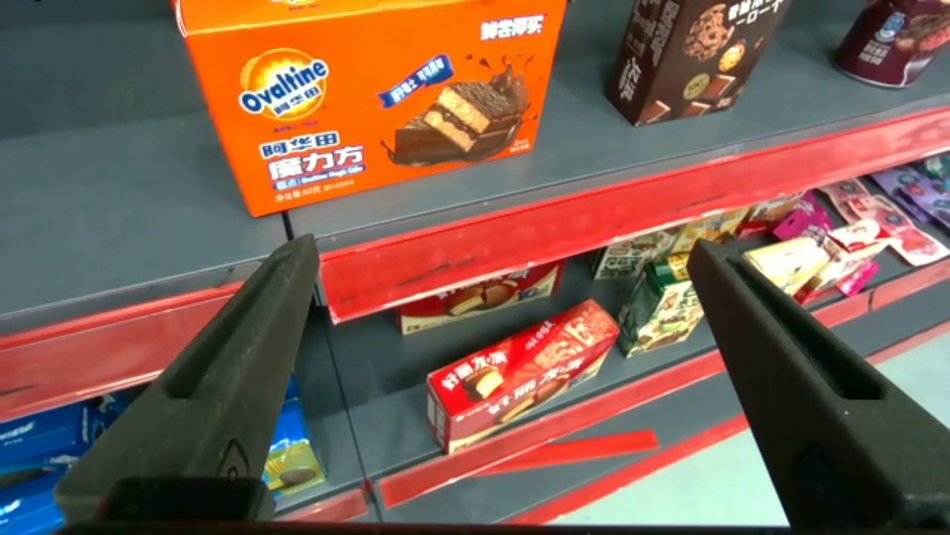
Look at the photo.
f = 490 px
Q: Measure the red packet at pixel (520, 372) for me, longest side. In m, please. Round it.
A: 0.24 meters
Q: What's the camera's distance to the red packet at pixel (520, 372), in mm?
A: 526 millimeters
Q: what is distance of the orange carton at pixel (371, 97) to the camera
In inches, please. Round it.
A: 9 inches
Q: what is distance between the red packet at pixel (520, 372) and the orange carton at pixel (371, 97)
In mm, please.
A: 367 millimeters
